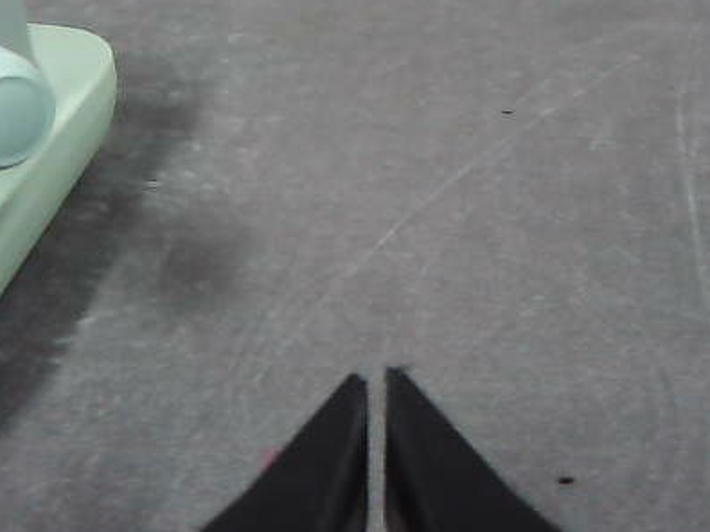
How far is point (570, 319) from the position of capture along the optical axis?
0.311 m

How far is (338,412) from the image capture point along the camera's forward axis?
0.355ft

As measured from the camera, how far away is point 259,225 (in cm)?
35.6

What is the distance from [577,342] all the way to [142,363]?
157 mm

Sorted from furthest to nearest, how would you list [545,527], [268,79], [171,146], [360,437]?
1. [268,79]
2. [171,146]
3. [360,437]
4. [545,527]

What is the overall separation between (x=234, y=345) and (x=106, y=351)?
4.5 cm

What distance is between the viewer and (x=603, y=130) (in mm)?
429

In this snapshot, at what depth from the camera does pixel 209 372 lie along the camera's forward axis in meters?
0.287

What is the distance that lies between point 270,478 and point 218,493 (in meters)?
0.167

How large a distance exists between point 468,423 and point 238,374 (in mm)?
81

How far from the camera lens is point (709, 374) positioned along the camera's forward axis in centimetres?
28.8

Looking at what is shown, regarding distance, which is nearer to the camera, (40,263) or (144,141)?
(40,263)

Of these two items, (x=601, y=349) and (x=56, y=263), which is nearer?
(x=601, y=349)

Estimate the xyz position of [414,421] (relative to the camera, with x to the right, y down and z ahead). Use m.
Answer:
(0.008, 0.020, 0.105)

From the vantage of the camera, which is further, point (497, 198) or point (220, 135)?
point (220, 135)

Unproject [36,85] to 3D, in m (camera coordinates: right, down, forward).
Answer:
(-0.082, -0.047, 0.209)

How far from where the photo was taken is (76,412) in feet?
0.894

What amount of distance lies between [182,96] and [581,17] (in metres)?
0.289

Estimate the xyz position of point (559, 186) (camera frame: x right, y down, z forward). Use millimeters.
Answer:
(98, -38, 384)

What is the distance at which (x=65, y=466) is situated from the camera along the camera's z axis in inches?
10.09

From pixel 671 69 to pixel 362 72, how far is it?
0.628 ft

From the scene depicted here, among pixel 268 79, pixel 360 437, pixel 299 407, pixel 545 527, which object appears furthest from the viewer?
pixel 268 79

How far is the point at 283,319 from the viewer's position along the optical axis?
0.309m
